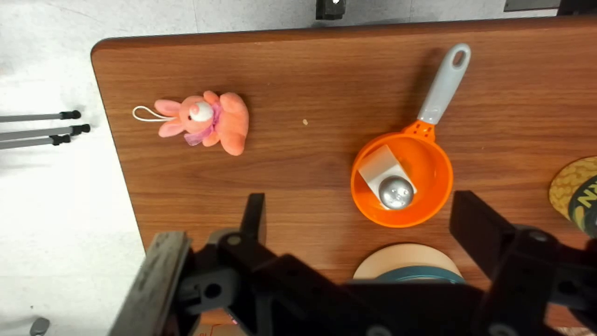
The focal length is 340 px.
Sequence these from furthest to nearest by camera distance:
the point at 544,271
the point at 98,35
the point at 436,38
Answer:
the point at 98,35 → the point at 436,38 → the point at 544,271

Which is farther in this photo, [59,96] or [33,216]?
[33,216]

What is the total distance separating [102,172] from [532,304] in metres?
1.312

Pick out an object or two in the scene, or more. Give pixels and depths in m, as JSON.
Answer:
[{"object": "pot", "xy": [406, 257], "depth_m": 0.347}]

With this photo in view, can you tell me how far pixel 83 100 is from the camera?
1.062 metres

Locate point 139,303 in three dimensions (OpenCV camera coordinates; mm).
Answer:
(-40, 34, 86)

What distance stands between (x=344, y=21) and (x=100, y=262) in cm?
127.5

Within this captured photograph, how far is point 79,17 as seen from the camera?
3.158 ft

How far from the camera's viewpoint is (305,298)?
82 mm

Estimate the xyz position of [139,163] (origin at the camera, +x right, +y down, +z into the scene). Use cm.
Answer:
(-15.7, -0.5, 34.0)

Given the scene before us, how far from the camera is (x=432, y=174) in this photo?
0.313 metres

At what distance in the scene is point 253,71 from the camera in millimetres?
292

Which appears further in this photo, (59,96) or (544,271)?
(59,96)

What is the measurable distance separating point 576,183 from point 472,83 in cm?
12.7

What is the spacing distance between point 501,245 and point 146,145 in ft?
1.003

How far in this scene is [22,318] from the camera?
1542mm

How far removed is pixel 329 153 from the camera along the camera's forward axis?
1.060 feet

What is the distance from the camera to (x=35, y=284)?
1.447 meters
